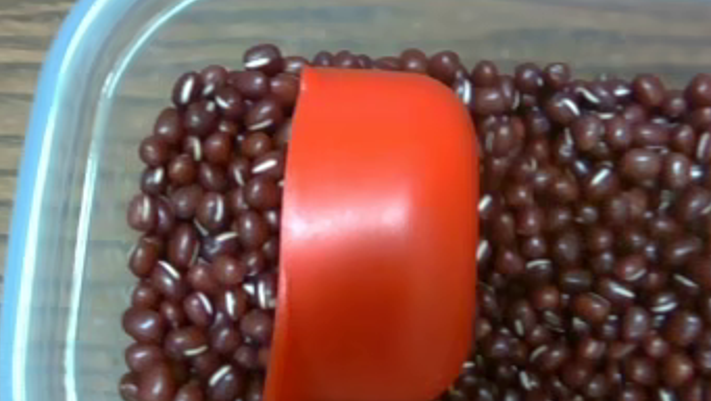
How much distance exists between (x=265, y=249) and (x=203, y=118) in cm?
2.9

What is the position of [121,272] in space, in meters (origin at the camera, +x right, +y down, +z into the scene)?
(-0.061, 0.019, 0.170)

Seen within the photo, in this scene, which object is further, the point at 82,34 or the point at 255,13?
the point at 255,13

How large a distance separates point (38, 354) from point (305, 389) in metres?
0.04

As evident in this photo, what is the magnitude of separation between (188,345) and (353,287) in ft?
0.15

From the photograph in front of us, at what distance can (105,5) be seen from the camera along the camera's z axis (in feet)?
0.35

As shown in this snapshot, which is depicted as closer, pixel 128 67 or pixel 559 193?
pixel 559 193

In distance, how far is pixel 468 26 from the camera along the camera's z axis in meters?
0.19

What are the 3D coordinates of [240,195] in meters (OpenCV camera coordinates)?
(-0.023, -0.001, 0.133)

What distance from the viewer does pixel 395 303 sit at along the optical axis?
10.0cm

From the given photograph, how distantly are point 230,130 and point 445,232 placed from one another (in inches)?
2.16

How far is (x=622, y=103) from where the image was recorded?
0.480 ft

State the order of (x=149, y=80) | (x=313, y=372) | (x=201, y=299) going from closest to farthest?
1. (x=313, y=372)
2. (x=201, y=299)
3. (x=149, y=80)

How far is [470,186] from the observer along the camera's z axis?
0.352ft

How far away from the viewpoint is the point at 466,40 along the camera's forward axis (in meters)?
0.19

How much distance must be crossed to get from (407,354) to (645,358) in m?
0.07

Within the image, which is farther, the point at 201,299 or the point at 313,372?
the point at 201,299

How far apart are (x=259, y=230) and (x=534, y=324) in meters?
0.06

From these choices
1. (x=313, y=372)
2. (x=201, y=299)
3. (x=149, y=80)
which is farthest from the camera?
(x=149, y=80)

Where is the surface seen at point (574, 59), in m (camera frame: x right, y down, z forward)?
(0.058, -0.038, 0.192)

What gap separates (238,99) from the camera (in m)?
0.14

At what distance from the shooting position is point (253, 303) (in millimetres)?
130

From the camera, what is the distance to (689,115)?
5.77 inches
